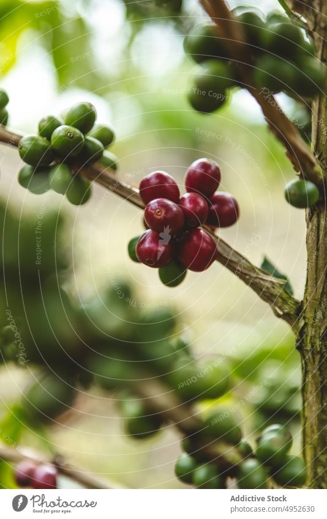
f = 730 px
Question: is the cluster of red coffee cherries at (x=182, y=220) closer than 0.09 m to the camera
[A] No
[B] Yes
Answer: A

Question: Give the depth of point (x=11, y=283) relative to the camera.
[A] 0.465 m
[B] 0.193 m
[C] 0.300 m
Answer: C

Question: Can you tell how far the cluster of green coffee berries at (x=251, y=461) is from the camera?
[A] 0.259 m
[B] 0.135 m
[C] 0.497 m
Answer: A

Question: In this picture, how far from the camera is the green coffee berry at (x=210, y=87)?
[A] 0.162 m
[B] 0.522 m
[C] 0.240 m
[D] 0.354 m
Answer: C

